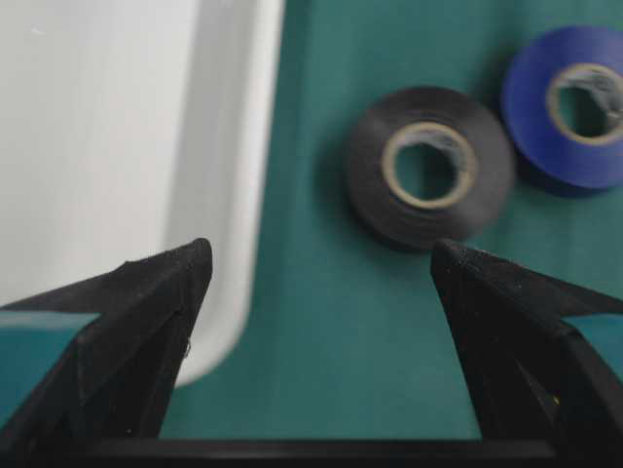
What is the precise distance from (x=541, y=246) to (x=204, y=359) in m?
0.152

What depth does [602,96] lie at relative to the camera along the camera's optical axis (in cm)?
27.7

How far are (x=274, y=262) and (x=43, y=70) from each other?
135 millimetres

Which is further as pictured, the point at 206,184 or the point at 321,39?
the point at 321,39

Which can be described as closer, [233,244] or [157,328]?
[157,328]

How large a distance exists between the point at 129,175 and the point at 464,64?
15.9 cm

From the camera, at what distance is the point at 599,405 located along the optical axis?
0.283 ft

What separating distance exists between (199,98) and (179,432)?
141mm

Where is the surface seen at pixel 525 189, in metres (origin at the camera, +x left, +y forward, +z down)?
(-0.099, 0.273, -0.018)

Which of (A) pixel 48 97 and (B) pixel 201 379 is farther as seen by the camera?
(A) pixel 48 97

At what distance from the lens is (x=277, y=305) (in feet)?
0.849

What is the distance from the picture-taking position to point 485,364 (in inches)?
5.20

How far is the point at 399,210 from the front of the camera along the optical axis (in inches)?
9.93

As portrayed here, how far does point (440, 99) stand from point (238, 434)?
0.161 metres

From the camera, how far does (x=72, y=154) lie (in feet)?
0.874

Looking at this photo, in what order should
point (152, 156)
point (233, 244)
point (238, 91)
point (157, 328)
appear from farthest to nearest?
point (152, 156) → point (238, 91) → point (233, 244) → point (157, 328)

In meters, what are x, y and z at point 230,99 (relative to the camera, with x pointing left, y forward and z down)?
(0.030, 0.260, -0.055)

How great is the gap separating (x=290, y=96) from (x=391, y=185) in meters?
0.064

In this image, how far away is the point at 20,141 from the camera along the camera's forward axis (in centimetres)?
26.8

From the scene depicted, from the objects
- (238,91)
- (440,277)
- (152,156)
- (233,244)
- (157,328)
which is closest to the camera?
(157,328)

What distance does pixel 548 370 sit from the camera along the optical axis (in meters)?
0.093

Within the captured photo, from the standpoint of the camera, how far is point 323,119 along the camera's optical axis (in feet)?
0.908

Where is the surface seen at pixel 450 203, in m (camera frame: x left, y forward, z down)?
(-0.061, 0.254, -0.011)
